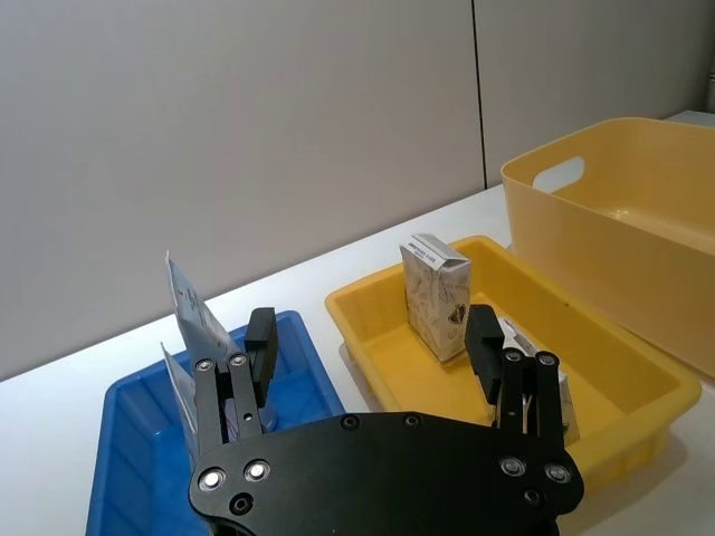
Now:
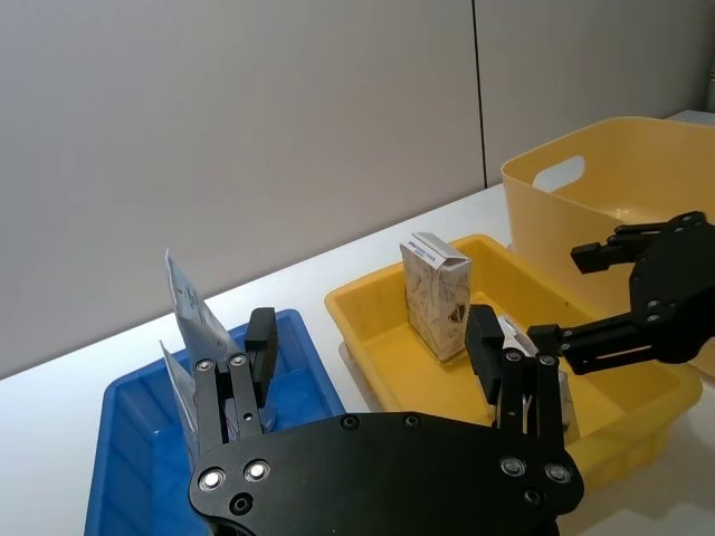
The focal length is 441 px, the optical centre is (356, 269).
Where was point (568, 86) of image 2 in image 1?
[567, 87]
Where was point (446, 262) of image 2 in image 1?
[446, 264]
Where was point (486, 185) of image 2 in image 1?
[486, 186]
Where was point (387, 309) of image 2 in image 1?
[387, 310]
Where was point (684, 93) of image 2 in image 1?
[683, 93]
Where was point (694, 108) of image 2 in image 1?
[694, 109]
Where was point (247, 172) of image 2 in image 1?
[247, 173]
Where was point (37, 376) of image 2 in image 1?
[38, 378]
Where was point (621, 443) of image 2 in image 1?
[621, 444]
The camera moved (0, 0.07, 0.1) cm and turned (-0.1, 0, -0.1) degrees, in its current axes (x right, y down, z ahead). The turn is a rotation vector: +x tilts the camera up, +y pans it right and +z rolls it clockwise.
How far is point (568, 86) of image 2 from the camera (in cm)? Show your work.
Match in image 1: (567, 87)
Lens distortion: small
Without the rotation = (567, 87) rotated by (0.1, 0, 0.1) degrees = (567, 86)
Parallax in x = 567 - 568 = -1 px, too small to triangulate
Estimated depth ≈ 70.3 cm
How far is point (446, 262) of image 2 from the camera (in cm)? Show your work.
Match in image 1: (446, 264)
Lens distortion: small
Without the rotation = (446, 264) rotated by (0.1, 0, 0.1) degrees = (446, 263)
Parallax in y = 263 - 262 = 1 px, too small to triangulate
Estimated depth ≈ 36.0 cm
